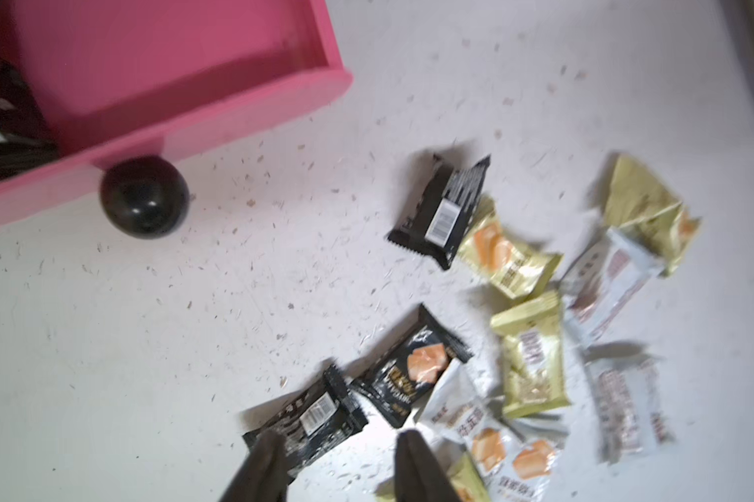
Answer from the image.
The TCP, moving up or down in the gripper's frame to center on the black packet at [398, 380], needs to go 9.6 cm down.
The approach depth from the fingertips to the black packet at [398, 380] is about 11.7 cm.
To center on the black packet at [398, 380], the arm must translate right.
